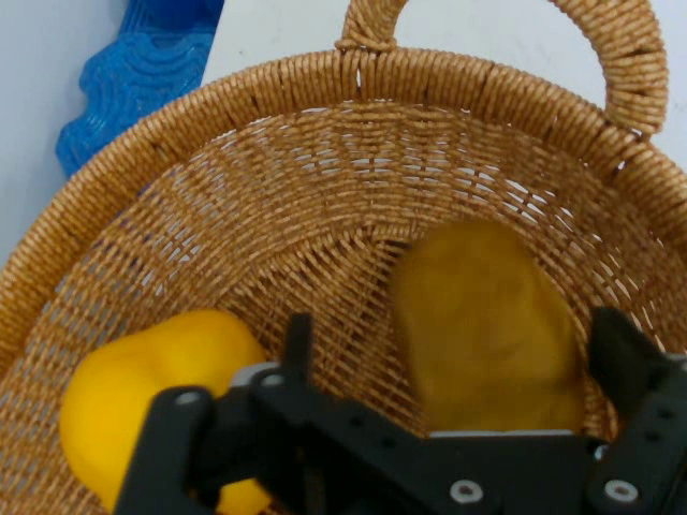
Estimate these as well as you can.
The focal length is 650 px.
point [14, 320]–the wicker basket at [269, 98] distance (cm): 13
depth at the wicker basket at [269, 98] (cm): 26
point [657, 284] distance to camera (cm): 22
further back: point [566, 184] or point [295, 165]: point [295, 165]
